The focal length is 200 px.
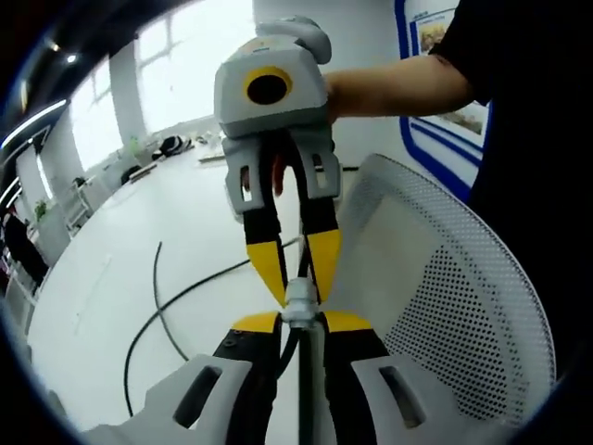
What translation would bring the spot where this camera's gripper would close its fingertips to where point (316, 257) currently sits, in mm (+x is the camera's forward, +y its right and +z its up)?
(7, 7, 37)

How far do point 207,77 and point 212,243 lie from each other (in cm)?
232.2

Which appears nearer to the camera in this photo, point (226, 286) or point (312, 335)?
point (312, 335)

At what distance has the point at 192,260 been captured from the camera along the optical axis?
0.377 metres

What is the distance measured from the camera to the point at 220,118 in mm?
108

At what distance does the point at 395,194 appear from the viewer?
0.559ft

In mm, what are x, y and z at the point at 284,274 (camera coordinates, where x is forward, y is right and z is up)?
(123, -10, -33)

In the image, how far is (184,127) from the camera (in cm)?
195.7

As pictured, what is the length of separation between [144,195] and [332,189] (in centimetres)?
94.4

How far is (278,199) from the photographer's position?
0.546 metres

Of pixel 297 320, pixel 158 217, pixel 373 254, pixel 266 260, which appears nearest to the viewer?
pixel 297 320

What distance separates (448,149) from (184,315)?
1754 mm

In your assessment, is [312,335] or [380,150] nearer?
[312,335]

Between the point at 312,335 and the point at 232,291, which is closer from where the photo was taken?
the point at 312,335

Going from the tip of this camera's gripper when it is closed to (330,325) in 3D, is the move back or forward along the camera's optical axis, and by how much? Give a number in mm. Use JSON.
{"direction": "back", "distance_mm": 29}

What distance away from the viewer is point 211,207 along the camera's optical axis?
54.3 cm

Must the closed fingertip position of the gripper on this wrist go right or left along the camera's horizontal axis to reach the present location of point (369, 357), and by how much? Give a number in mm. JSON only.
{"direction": "right", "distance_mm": 23}

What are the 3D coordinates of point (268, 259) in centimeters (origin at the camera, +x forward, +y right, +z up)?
(12.1, -2.0, -2.3)

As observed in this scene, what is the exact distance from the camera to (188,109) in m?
1.858

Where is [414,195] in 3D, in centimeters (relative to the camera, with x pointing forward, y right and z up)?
(14.9, 10.0, 2.4)

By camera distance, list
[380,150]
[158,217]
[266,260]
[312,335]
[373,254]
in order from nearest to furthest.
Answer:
[266,260] → [373,254] → [312,335] → [158,217] → [380,150]

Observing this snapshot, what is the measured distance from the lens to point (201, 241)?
0.425 metres

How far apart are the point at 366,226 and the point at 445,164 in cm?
154.2

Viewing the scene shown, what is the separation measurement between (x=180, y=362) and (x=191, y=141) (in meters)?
1.473

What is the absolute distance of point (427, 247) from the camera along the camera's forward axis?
138mm

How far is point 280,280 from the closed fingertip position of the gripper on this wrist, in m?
0.028

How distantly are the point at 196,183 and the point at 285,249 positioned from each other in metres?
0.541
